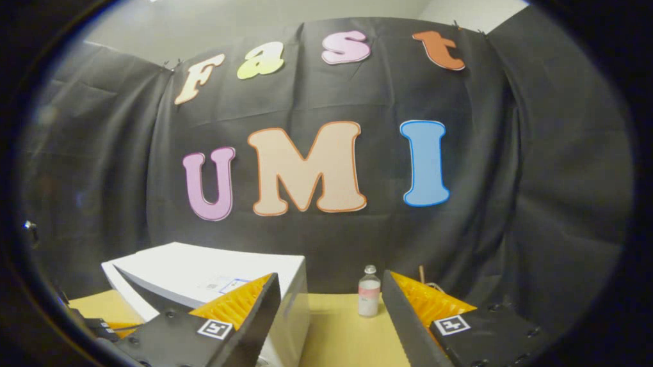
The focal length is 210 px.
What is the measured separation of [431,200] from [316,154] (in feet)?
1.275

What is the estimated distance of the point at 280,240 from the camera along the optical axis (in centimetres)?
63.4

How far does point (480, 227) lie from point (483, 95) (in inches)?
21.80

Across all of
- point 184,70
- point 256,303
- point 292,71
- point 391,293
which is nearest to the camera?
point 256,303

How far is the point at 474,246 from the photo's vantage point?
1.808ft

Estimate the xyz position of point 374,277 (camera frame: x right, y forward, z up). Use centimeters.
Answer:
(12.8, 48.7, -28.5)

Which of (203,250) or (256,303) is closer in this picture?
(256,303)

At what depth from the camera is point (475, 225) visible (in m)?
0.546

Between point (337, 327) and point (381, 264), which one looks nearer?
point (337, 327)

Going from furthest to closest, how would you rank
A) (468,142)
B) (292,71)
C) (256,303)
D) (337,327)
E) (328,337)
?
1. (292,71)
2. (468,142)
3. (337,327)
4. (328,337)
5. (256,303)

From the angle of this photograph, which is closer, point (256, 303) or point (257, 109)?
point (256, 303)

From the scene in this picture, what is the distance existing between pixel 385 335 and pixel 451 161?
0.604m

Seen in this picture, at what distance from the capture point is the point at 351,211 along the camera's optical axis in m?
0.598

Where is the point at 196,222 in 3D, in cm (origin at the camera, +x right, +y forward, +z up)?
(-53.4, 70.0, -17.8)

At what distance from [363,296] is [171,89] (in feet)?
4.641

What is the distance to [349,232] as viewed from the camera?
60.1cm

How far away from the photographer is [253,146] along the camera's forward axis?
0.655 m

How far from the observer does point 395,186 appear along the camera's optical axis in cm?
58.1

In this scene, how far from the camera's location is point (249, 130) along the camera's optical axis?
2.178ft

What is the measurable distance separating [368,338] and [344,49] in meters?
1.072

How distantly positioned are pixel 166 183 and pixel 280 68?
759 mm

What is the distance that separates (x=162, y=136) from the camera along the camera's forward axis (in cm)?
76.9

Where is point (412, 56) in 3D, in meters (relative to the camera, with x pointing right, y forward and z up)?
(0.322, 0.584, 0.552)
